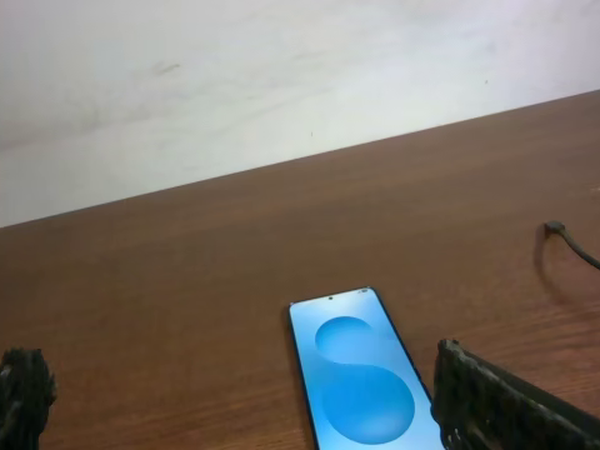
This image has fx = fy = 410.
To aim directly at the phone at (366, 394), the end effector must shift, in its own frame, down.
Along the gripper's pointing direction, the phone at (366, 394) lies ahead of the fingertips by 115 mm.
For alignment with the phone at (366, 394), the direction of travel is right.
